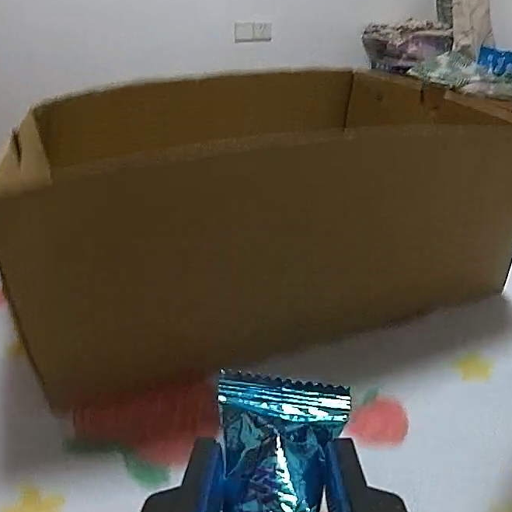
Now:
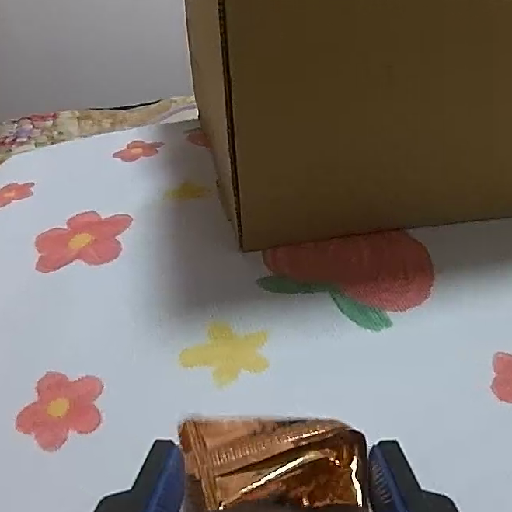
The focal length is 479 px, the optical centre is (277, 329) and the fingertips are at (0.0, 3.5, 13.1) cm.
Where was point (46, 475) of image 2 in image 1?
out of view
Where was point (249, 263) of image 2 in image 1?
[60, 426]
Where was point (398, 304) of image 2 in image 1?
[181, 459]
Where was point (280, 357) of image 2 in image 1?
out of view
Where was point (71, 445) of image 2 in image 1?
out of view
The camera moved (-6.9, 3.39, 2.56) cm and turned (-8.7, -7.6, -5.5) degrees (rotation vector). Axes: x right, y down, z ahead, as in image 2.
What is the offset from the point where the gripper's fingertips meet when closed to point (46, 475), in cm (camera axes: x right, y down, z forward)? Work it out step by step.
Match in image 1: out of view, so can't triangulate
Estimated depth: about 13.9 cm
Right of the camera: about -7.6 cm
Down from the camera: about 4.8 cm
From the fingertips = (right, down, depth) - fingertips = (-7.6, 4.8, 13.9) - (0.0, 3.5, 13.1) = (-7.6, 1.3, 0.8) cm
Would the fingertips close on that exact spot? no
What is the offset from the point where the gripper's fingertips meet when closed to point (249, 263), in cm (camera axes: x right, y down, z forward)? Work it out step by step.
Match in image 1: (60, 426)
Lens distortion: too large to triangulate
Estimated depth: about 21.2 cm
Right of the camera = (x - centre x) * depth / focal length = (249 - 277) * 21.2 / 479 = -1.2 cm
Down from the camera = (y - centre y) * depth / focal length = (263 - 329) * 21.2 / 479 = -2.9 cm
From the fingertips = (right, down, depth) - fingertips = (-1.2, -2.9, 21.2) - (0.0, 3.5, 13.1) = (-1.2, -6.4, 8.1) cm
Would the fingertips close on that exact spot? no
